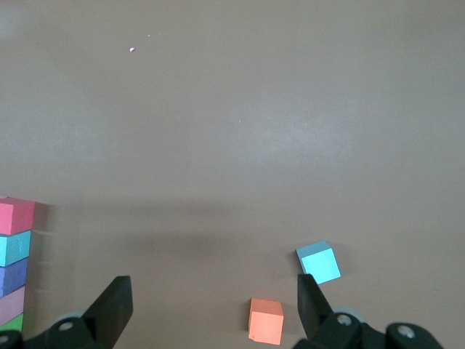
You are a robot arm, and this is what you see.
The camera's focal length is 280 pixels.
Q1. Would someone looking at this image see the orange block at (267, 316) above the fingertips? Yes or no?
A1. No.

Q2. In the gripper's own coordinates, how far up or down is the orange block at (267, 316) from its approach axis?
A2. Should be 25.9 cm down.

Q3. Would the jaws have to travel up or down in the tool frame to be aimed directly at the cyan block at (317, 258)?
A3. Shift down.

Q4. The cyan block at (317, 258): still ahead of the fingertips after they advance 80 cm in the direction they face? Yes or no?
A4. No.

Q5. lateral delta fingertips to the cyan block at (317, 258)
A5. My estimate is 17.2 cm to the right.

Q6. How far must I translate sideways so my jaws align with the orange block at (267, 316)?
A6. I'd say 7.8 cm to the right.

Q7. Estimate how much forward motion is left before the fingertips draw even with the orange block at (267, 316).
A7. 35.5 cm forward.

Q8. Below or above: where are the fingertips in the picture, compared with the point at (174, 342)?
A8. In the picture, the fingertips are above the point at (174, 342).

